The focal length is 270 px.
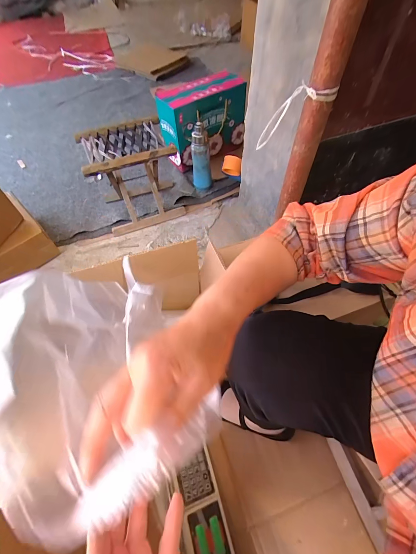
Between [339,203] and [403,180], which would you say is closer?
[403,180]

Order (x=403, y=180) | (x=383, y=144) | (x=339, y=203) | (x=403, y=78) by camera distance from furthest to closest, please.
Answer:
(x=383, y=144) > (x=403, y=78) > (x=339, y=203) > (x=403, y=180)

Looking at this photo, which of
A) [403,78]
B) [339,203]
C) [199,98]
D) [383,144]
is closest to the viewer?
[339,203]

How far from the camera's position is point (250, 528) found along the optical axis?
0.538 meters

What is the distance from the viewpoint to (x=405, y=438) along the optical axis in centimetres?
24.2

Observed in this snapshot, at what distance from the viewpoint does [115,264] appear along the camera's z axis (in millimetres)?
569

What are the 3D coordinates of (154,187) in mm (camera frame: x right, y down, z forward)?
(-191, -322, 960)

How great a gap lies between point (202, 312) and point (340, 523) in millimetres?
609

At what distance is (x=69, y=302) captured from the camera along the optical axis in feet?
1.134

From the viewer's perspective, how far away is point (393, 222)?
22.7 cm

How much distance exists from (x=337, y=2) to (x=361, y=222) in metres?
0.298

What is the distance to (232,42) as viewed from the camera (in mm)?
2144

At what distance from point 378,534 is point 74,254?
106.5 centimetres

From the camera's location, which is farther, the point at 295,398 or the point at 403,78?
the point at 403,78

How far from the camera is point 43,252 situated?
2.831 feet

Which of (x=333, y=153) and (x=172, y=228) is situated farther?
(x=172, y=228)

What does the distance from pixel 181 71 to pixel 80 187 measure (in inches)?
49.63

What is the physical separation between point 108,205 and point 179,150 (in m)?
0.368

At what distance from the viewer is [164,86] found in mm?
1800

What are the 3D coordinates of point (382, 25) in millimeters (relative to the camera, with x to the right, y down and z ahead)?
(259, -373, 397)

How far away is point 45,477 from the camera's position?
167mm

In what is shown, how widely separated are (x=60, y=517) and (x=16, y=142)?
1.701 m

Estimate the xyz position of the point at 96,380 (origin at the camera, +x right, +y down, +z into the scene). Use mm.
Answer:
(-116, 109, 281)
